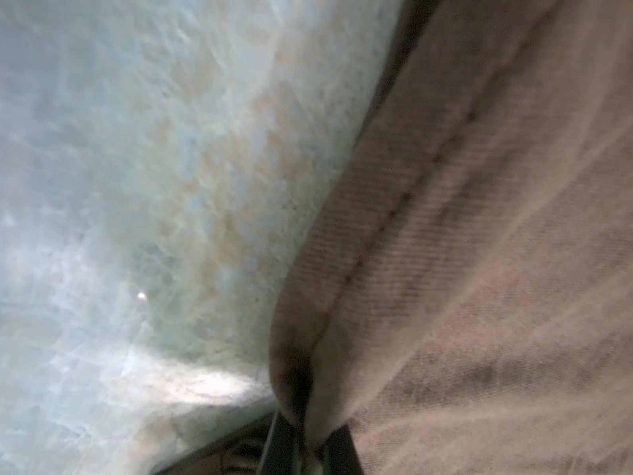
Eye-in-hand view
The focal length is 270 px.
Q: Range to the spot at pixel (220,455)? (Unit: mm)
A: Estimated at 96 mm.
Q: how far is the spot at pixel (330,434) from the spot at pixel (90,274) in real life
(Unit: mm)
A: Looks like 71 mm.
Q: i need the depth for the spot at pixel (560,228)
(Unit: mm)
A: It's 80 mm away.
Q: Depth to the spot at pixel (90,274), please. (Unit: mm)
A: Roughly 59 mm from the viewpoint.
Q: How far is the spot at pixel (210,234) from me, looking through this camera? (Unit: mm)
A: Around 63 mm.
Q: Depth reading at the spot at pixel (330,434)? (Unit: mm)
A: Looks like 71 mm.
